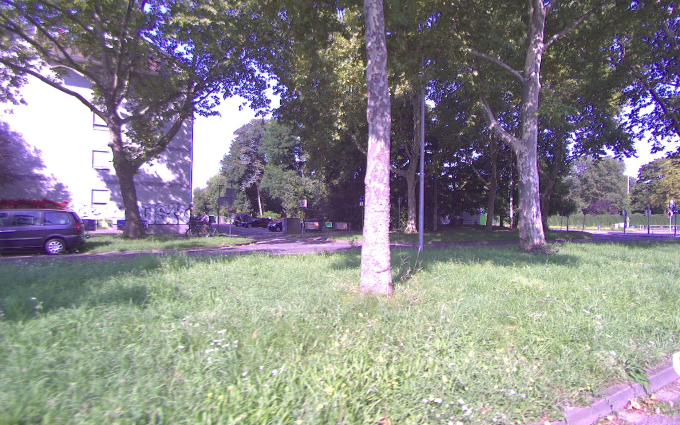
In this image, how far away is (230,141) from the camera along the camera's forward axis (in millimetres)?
69136

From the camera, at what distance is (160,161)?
92.5 feet

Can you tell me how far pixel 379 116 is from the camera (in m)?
4.91

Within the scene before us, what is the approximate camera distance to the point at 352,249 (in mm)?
9942

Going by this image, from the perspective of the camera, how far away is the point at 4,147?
73.3 ft

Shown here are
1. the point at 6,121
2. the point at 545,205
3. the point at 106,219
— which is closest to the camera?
the point at 106,219

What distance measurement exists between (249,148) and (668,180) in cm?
7898

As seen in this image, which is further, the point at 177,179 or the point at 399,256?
the point at 177,179

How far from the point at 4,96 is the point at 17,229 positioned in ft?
35.4

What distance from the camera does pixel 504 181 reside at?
153ft

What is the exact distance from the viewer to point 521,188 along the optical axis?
12.6 m

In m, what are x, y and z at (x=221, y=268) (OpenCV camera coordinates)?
(-2.19, 0.99, 6.61)

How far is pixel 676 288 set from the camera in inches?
200

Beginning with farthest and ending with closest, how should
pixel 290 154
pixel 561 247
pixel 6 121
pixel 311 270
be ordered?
pixel 290 154, pixel 6 121, pixel 561 247, pixel 311 270

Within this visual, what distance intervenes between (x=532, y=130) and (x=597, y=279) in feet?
26.3

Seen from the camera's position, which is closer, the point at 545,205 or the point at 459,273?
the point at 459,273

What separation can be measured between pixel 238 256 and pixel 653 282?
7.71 m

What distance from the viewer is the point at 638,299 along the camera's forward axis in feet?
16.1

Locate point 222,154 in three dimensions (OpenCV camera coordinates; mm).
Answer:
(-22677, -10739, 69329)

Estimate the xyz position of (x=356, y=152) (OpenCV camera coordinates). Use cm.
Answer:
(161, -564, 3492)

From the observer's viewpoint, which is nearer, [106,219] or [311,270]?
[311,270]

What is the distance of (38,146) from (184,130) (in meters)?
9.42

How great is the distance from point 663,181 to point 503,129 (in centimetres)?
7805
